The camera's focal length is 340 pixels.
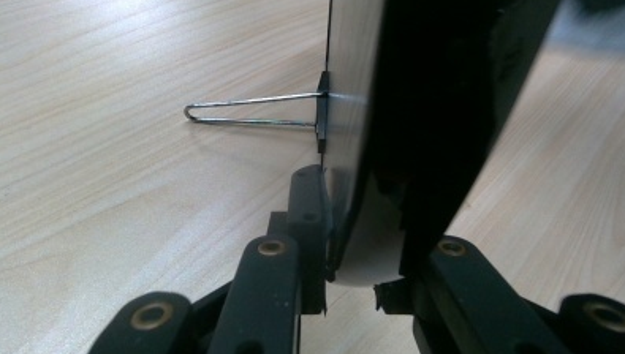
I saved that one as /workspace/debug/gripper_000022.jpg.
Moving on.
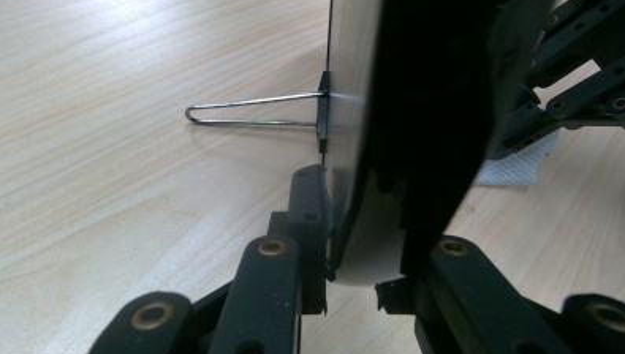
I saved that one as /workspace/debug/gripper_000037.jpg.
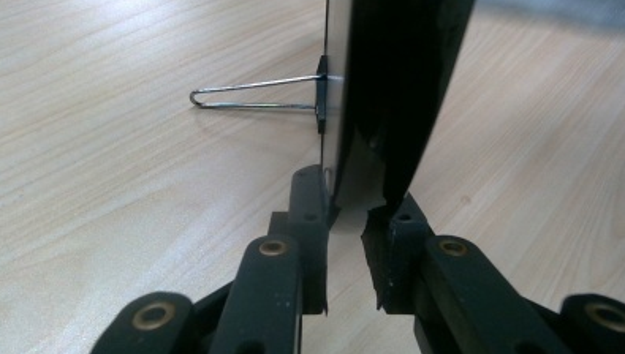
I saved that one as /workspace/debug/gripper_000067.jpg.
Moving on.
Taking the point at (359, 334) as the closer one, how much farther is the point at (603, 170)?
80 mm
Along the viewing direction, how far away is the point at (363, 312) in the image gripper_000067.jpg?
161 mm
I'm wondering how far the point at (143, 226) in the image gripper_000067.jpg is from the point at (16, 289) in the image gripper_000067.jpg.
51 mm
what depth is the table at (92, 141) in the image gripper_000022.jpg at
165 mm
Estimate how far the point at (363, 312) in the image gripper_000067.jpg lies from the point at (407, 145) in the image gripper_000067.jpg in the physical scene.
120 mm
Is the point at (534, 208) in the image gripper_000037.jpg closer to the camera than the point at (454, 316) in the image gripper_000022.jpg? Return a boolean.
false
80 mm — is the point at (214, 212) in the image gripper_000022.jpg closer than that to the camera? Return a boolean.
false
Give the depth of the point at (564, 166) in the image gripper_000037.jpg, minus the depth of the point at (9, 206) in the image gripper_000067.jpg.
80 mm
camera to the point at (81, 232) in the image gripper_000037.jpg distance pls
145 mm
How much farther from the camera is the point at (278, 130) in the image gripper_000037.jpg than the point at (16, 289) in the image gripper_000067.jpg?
57 mm
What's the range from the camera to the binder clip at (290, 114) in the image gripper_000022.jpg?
200 mm
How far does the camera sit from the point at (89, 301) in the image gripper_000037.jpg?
134 mm
